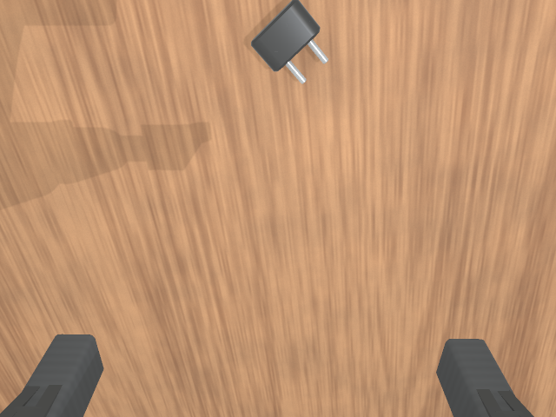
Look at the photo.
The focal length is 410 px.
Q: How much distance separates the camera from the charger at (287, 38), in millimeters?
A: ~255 millimeters
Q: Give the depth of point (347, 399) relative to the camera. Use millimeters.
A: ~440 millimeters
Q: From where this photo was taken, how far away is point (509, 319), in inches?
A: ~15.4 inches
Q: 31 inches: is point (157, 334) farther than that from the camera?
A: No
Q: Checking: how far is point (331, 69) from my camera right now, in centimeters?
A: ~28.4 centimeters
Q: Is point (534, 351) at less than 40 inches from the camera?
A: Yes
